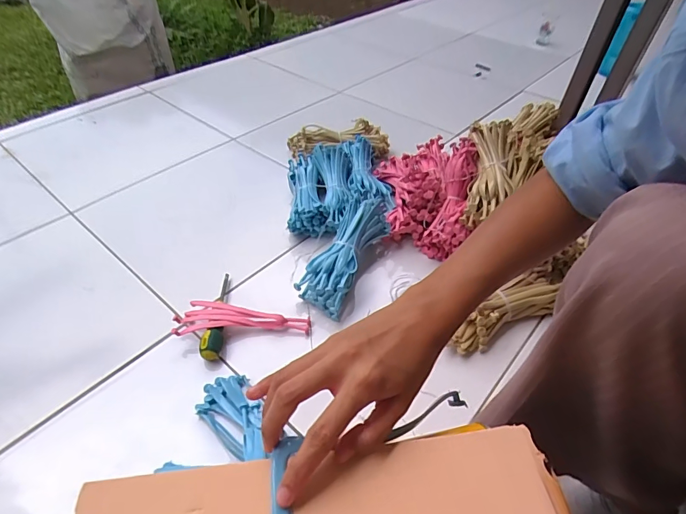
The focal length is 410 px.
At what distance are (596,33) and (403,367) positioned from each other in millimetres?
789

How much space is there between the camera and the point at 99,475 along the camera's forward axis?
460 mm

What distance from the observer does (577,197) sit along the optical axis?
0.33 metres

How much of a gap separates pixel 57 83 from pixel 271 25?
1079mm

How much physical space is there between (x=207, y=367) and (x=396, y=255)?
0.36 m

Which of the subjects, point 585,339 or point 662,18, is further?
point 662,18

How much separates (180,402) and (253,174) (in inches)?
22.27

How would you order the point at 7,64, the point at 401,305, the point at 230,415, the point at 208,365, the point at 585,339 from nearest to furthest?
1. the point at 585,339
2. the point at 401,305
3. the point at 230,415
4. the point at 208,365
5. the point at 7,64

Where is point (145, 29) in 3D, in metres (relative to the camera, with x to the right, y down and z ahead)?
(-0.619, -0.714, 1.301)

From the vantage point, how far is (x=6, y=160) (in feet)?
2.99

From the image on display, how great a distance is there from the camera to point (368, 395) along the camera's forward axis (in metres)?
0.25

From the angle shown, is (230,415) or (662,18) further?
(662,18)

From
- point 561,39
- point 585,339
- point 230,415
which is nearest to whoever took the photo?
point 585,339

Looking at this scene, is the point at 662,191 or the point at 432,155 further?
the point at 432,155

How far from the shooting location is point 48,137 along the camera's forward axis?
37.61 inches

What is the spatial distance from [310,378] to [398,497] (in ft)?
0.28

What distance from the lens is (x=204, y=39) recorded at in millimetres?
1879

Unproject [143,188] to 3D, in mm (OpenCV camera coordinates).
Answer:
(-446, -153, 927)

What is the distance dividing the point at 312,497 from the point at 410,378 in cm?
9.3

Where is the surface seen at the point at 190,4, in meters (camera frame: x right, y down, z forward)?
(-0.808, -1.344, 2.200)

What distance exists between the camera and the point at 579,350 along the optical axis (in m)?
0.26

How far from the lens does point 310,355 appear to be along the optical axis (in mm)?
284

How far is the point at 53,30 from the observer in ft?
3.98
